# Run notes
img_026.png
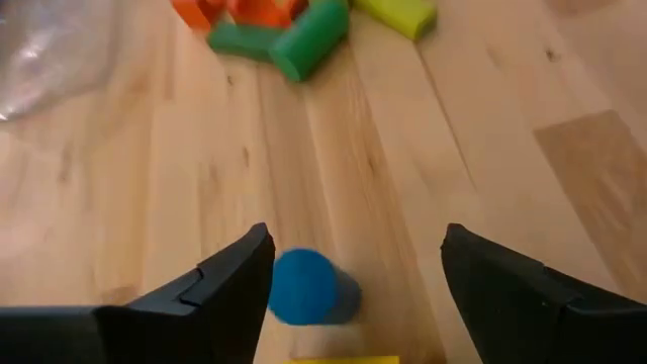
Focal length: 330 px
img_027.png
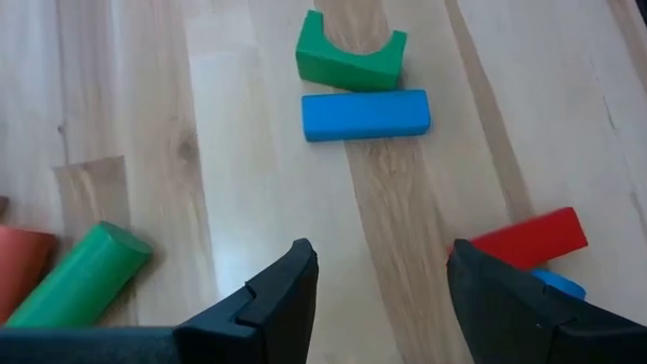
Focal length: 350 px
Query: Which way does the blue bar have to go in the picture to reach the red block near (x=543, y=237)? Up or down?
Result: down
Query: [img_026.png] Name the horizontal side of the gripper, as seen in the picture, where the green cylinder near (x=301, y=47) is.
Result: left
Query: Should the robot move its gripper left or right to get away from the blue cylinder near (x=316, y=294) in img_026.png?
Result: right
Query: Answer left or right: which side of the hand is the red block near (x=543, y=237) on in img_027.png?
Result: right
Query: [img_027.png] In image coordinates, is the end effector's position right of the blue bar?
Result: yes
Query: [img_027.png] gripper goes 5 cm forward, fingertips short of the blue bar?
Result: yes
